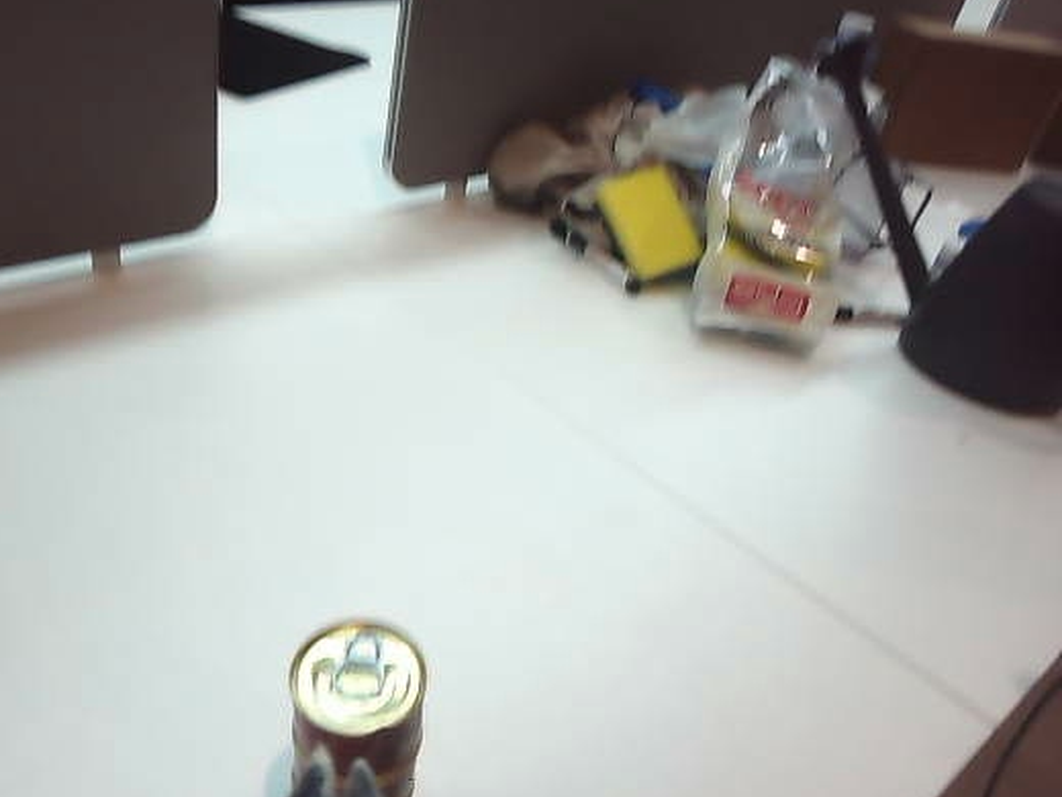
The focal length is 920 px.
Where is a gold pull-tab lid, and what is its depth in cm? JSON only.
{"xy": [360, 673], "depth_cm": 36.6}
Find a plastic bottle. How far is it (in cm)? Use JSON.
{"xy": [770, 203], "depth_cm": 85.7}
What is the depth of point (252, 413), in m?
0.66
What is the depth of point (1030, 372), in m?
0.78
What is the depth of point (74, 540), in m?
0.54
